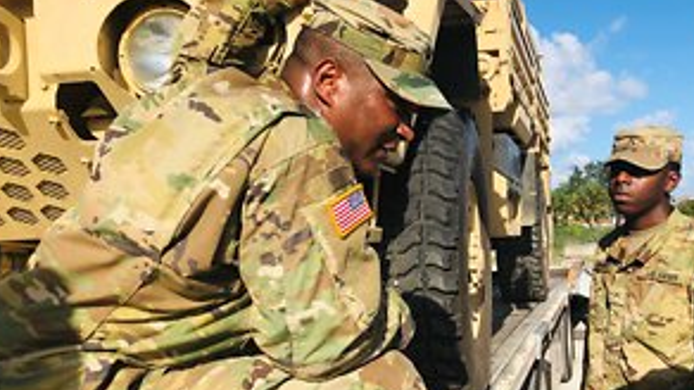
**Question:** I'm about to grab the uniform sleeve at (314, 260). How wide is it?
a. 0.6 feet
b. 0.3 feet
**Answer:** a.

